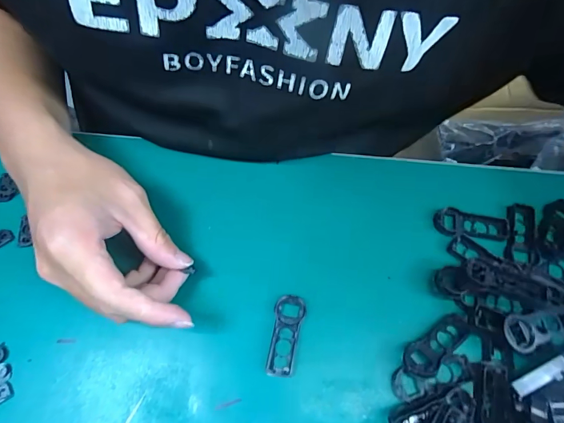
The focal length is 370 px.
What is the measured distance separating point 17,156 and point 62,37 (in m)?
0.082

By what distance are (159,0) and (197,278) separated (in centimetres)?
18.4

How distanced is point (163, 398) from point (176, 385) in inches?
0.44

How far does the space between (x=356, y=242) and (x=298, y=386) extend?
0.116 metres

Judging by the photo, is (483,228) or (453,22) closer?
(453,22)

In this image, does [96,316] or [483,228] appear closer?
[96,316]

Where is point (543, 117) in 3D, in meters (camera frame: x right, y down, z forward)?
(0.516, -0.186, 0.729)

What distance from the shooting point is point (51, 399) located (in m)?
0.246

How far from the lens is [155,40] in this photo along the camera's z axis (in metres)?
0.225

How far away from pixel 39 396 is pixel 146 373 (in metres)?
0.070

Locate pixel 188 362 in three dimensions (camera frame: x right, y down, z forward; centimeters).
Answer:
(-6.6, 10.6, 25.9)

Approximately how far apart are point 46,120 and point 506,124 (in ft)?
2.688

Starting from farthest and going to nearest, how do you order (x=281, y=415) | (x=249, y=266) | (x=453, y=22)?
(x=249, y=266) > (x=281, y=415) > (x=453, y=22)

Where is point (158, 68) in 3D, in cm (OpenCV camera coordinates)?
(-8.2, -9.4, 24.3)

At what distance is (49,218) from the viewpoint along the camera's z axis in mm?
214

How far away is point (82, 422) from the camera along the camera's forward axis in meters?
0.241

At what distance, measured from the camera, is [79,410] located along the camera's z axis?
0.800 ft

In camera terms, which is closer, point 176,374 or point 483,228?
point 176,374

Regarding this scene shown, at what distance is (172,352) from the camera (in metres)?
0.259

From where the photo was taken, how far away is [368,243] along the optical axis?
0.296m

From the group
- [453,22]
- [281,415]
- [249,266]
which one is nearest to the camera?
[453,22]

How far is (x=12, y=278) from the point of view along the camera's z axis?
0.281m

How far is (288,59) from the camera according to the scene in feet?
0.778
